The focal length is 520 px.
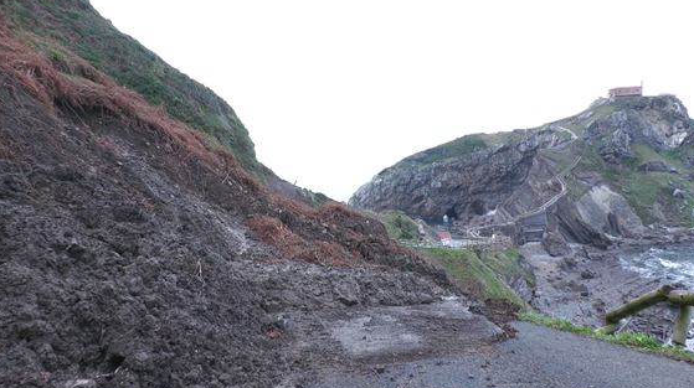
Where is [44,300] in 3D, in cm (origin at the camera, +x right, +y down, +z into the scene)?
(-279, 98, 484)

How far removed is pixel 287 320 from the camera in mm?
8215

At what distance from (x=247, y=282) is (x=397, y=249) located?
8534mm

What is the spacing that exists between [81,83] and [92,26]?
12220mm

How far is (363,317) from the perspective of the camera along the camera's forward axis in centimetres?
907

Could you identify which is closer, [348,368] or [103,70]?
[348,368]

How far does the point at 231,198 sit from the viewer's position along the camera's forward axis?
14.9 meters

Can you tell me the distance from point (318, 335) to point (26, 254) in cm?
414

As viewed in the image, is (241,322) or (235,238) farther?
(235,238)

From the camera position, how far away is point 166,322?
5.50m

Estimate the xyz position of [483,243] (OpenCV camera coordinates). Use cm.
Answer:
(1074, 391, 4089)

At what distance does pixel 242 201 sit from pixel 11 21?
10.3m

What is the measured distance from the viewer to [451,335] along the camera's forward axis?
28.6ft

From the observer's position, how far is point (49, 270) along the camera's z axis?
17.3 feet

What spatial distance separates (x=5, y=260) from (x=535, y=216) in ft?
207

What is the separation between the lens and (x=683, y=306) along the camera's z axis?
908 centimetres

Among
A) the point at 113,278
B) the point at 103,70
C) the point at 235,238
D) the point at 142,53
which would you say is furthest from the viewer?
the point at 142,53

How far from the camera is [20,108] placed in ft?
31.1

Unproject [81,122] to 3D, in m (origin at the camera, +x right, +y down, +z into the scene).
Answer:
(-6.25, -1.69, 12.38)

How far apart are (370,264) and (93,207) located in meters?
7.86

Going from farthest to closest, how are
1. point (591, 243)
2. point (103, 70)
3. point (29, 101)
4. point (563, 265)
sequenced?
point (591, 243) → point (563, 265) → point (103, 70) → point (29, 101)

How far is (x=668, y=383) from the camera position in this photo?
22.4 ft

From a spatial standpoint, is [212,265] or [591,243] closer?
[212,265]
